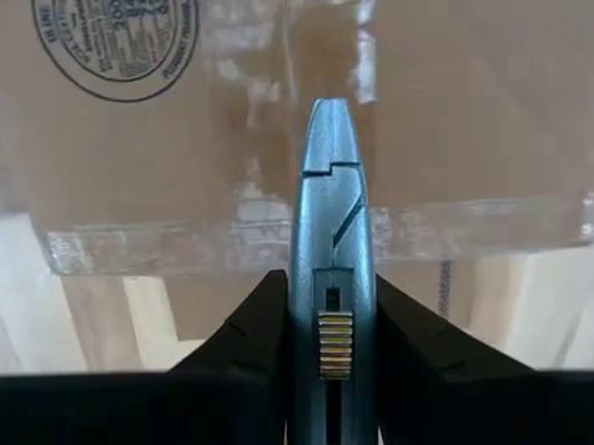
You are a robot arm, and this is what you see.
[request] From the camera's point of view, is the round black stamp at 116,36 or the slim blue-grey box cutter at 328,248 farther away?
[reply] the round black stamp
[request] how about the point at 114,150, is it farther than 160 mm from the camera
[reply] nope
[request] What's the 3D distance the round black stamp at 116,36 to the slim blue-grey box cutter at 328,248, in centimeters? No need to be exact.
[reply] 9 cm
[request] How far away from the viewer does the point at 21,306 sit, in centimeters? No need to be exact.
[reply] 27 cm
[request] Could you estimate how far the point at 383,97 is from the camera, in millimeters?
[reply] 116 mm
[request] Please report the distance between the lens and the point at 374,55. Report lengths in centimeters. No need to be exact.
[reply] 11 cm
